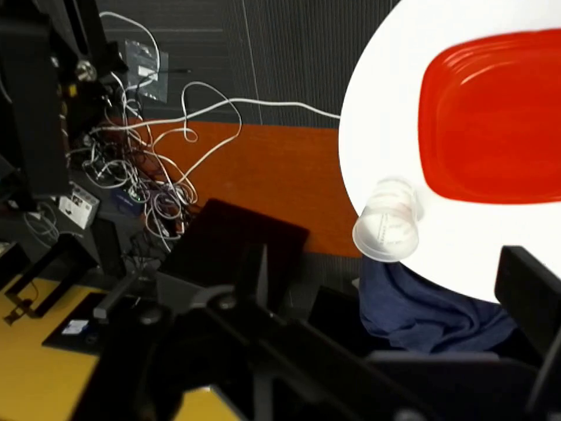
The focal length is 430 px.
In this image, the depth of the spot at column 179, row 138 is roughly 1.781 metres.
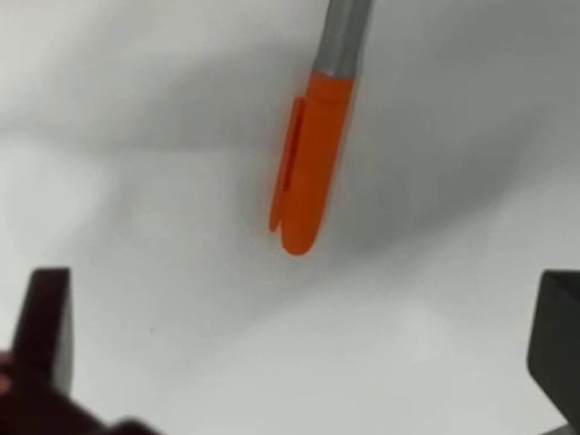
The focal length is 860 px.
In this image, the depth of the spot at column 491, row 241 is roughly 0.298 metres.
